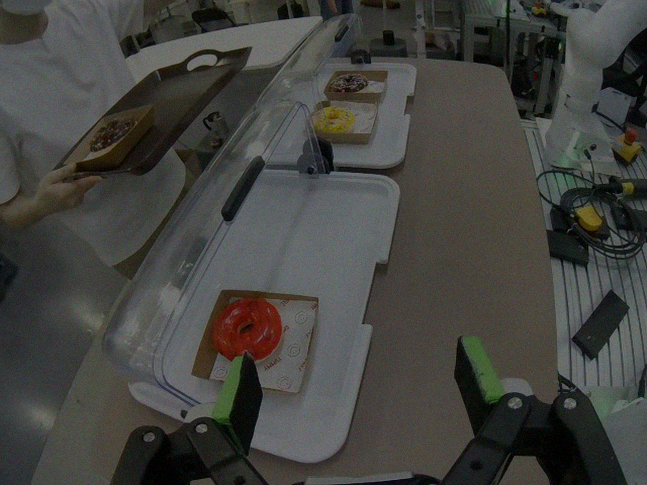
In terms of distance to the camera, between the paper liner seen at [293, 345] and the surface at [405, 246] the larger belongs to the surface at [405, 246].
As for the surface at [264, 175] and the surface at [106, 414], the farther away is the surface at [264, 175].
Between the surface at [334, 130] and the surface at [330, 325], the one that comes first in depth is the surface at [330, 325].
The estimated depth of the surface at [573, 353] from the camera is 52.3 centimetres.
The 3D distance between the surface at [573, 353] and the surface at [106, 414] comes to 75.7 centimetres.
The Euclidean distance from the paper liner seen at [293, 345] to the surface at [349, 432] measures 13.3 centimetres.
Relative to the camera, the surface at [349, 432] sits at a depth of 38.3 centimetres.
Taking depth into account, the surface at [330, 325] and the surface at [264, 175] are 33.1 centimetres apart.
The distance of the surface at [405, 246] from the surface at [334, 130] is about 30.7 centimetres.
